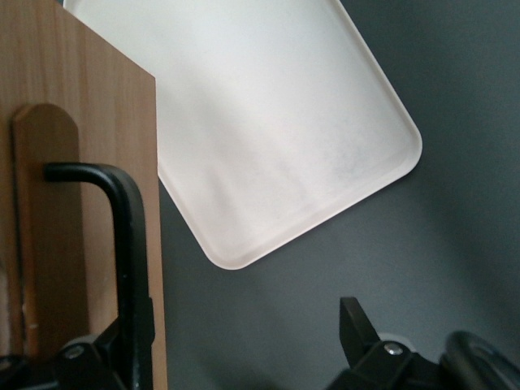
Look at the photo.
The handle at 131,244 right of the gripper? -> no
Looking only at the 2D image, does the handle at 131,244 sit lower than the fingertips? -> no
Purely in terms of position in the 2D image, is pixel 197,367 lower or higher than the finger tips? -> lower
